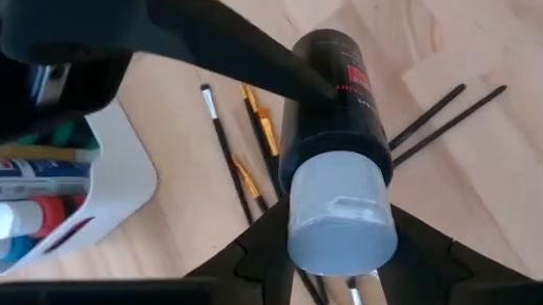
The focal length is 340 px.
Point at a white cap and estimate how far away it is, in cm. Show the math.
Pixel: (14, 216)
Edges: (14, 202), (15, 236)
Size in pixels = sqrt((15 - 14)^2 + (236 - 202)^2) = 34 px
Real size ≈ 2.6 cm
Depth = focal length * real size / size in pixels = 340 * 2.6 / 34 = 26.0 cm
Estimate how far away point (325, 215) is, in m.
0.076
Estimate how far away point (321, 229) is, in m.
0.077
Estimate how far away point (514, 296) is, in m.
0.043
